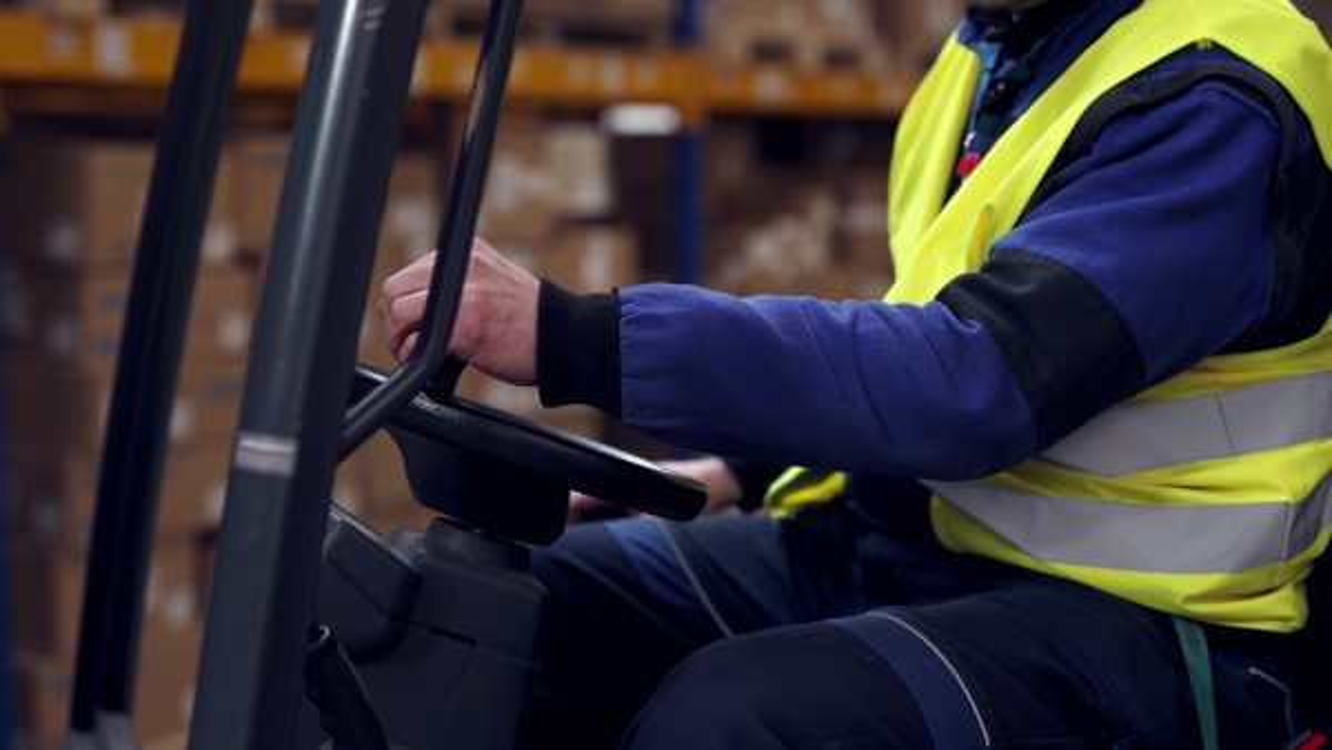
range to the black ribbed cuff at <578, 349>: 164.3cm
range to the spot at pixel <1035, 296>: 165.7cm
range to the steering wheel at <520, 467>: 168.6cm
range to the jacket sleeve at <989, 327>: 165.8cm
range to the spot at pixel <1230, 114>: 171.7cm
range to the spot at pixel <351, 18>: 140.1cm
